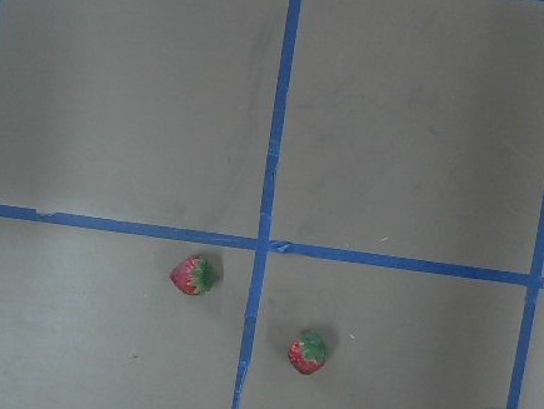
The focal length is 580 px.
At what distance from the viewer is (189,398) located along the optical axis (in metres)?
0.492

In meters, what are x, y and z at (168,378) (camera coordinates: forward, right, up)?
(0.490, -0.089, -0.148)

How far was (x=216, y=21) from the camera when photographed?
0.476 metres

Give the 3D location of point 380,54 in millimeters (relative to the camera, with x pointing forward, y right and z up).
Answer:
(484, 90, 124)

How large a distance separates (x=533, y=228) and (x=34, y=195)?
420 mm

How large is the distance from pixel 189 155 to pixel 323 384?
0.226 metres

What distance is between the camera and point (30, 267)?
0.478 meters

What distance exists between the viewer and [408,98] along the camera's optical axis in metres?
0.488

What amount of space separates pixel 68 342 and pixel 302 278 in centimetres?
20.5

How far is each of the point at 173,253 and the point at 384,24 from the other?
0.258 metres

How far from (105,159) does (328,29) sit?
212 millimetres

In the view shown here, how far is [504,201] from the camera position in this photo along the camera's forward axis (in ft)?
1.629

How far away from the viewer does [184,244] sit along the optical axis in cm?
48.5

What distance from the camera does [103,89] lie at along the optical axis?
47.4 cm

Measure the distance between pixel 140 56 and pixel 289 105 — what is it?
5.03 inches

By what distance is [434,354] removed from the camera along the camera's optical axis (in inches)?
19.72

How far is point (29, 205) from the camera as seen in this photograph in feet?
1.561

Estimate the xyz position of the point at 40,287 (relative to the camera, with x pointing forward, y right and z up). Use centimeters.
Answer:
(48.0, -19.4, -6.9)
